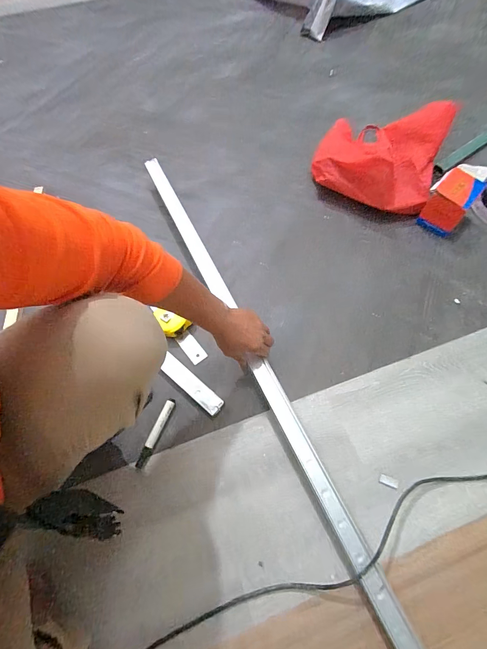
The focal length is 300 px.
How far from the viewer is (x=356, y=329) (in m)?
0.72

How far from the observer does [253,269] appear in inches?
32.06

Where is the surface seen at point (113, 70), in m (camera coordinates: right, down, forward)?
(-0.506, -0.990, 1.183)

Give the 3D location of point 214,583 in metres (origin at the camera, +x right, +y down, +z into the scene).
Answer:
(-0.049, 0.436, 0.511)

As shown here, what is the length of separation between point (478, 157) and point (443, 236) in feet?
1.24

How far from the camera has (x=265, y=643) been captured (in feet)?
1.56

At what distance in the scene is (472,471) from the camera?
22.18 inches

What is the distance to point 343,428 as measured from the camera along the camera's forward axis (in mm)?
615

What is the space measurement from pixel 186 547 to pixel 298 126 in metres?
1.22

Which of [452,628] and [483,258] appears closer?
[452,628]

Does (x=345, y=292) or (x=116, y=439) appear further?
(x=345, y=292)

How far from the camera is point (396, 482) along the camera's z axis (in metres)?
0.56

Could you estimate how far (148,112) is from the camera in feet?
3.80

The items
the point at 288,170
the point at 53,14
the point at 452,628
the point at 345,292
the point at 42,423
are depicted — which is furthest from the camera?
the point at 53,14

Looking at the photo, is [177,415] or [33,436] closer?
[33,436]

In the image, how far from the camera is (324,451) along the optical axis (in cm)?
58.9

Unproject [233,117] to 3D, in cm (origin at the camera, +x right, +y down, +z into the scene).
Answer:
(-3.4, -71.6, 105.0)

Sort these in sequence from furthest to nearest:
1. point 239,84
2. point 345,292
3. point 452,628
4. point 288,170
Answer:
point 239,84
point 288,170
point 345,292
point 452,628

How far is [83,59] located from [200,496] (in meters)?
1.64

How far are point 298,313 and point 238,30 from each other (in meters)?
1.46

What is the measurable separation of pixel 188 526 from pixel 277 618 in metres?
0.20

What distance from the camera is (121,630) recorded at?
478 mm

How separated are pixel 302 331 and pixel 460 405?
0.35 meters
